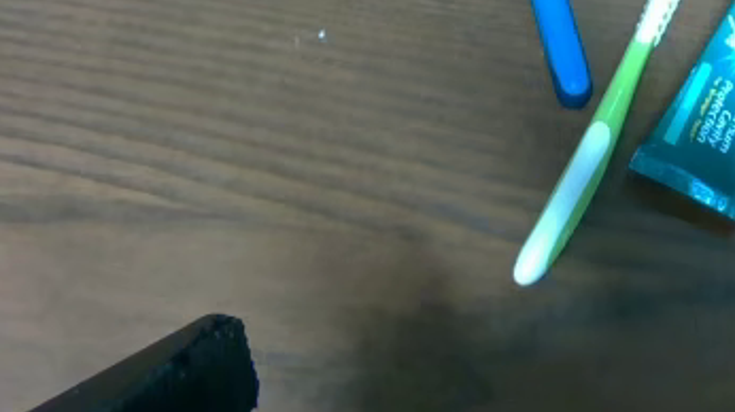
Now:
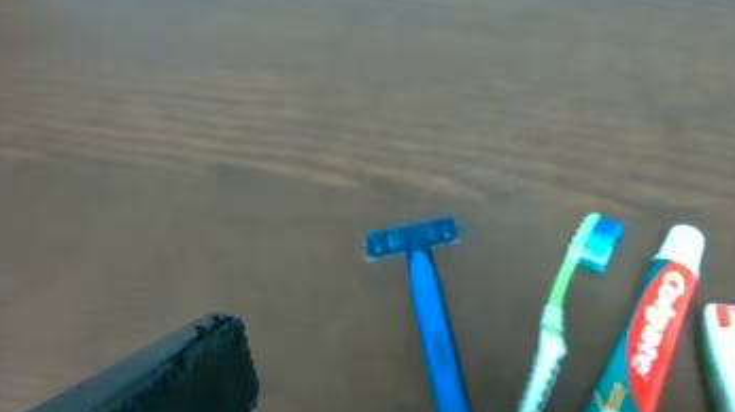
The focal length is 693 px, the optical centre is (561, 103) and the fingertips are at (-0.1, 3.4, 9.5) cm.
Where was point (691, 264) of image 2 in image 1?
out of view
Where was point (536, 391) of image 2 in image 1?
[655, 15]
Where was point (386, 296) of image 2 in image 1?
out of view
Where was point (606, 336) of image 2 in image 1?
out of view
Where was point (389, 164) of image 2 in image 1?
out of view
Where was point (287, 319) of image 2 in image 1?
out of view
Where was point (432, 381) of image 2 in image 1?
out of view
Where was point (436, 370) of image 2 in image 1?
out of view
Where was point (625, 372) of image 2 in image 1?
out of view
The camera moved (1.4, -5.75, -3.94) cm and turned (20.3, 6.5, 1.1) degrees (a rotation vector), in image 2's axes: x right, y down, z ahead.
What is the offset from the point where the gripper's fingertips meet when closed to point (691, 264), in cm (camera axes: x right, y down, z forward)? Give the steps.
In image 1: out of view, so can't triangulate
Depth by eye ≈ 29.0 cm
Right of the camera = (x - centre x) * depth / focal length = (691 - 561) * 29.0 / 693 = 5.4 cm
Down from the camera = (y - centre y) * depth / focal length = (264 - 103) * 29.0 / 693 = 6.7 cm
From the fingertips = (right, down, depth) - fingertips = (5.4, 6.7, 29.0) - (-0.1, 3.4, 9.5) = (5.5, 3.3, 19.5) cm
Between the fingers? no
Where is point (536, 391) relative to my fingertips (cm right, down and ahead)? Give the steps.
In image 1: (655, 15)
Lens distortion: small
Corrected for the turn = (655, 15) rotated by (-20.3, -6.5, -1.1) degrees = (577, 263)
Parallax in y = 263 - 391 = -128 px
Pixels from centre = 263 - 103 = 160 px
Depth = (focal length * move down - pixels from centre * move ahead) / parallax = (693 * (-5.75) - 160 * (-3.94)) / (-128) = (-3984.75 - (-630.4)) / (-128) = -3354.35 / (-128) = 26.2 cm
Right of the camera = (x - centre x) * depth / focal length = (536 - 561) * 26.2 / 693 = -0.9 cm
Down from the camera = (y - centre y) * depth / focal length = (391 - 103) * 26.2 / 693 = 10.9 cm
From the fingertips = (right, down, depth) - fingertips = (-0.9, 10.9, 26.2) - (-0.1, 3.4, 9.5) = (-0.8, 7.5, 16.7) cm
Between the fingers? no
